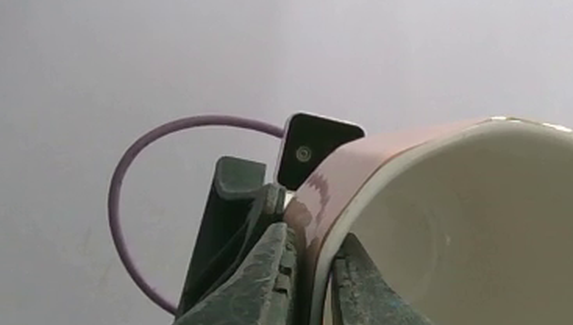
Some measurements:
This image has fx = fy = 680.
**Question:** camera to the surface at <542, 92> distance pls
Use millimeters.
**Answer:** 848 millimeters

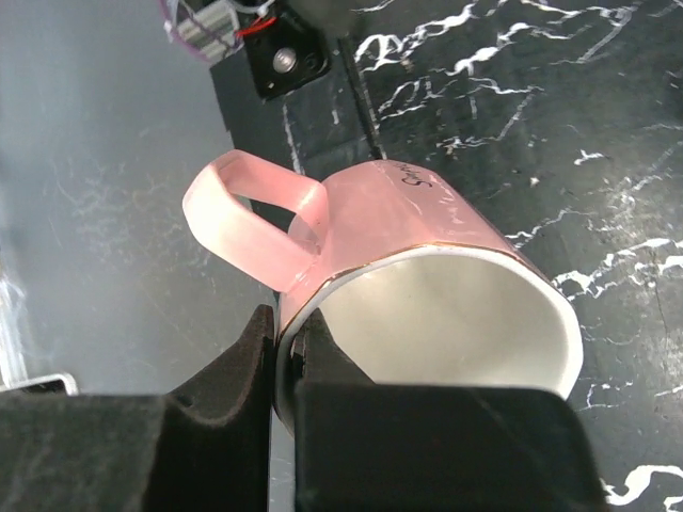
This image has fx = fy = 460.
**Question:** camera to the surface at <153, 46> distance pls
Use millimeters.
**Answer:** 451 millimeters

